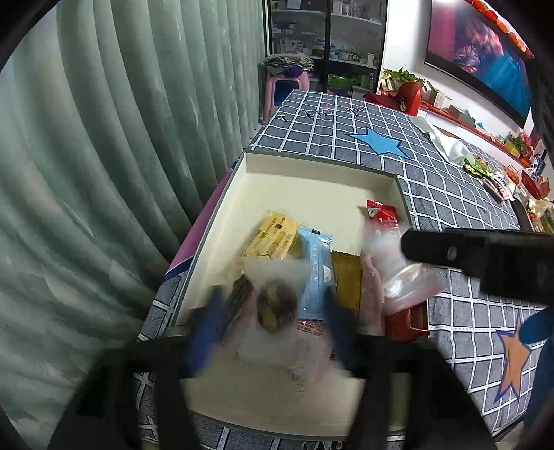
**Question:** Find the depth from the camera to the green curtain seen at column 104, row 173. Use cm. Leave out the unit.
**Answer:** 33.8

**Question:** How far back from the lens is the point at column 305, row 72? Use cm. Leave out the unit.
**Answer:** 111.6

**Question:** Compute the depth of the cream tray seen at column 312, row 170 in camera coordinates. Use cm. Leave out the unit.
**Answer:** 26.5

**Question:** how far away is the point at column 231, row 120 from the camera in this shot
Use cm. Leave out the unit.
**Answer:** 88.4

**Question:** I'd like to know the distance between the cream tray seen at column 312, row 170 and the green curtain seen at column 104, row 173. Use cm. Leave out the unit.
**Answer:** 42.0

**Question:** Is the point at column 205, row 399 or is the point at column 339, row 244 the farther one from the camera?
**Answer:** point at column 339, row 244

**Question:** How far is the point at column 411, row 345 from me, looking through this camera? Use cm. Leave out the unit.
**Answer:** 6.2

